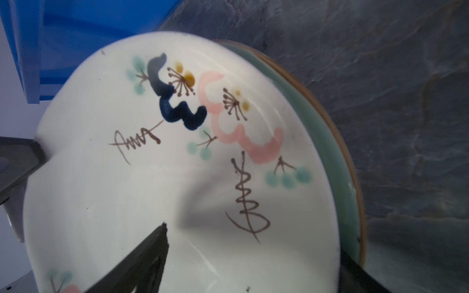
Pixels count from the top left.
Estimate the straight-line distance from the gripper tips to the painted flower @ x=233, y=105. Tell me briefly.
The painted flower @ x=233, y=105 sits 6.8 centimeters from the gripper's fingertips.
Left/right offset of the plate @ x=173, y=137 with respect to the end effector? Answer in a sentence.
In the left-right direction, the plate @ x=173, y=137 is displaced from the claw by 3.9 centimeters to the left.
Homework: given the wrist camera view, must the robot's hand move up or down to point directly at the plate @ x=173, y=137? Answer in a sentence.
From the wrist cam's viewpoint, getting the tool on the plate @ x=173, y=137 means going up.
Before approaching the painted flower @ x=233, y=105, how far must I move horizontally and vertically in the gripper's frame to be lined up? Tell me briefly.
Shift 0.1 centimeters to the left and 6.5 centimeters up.
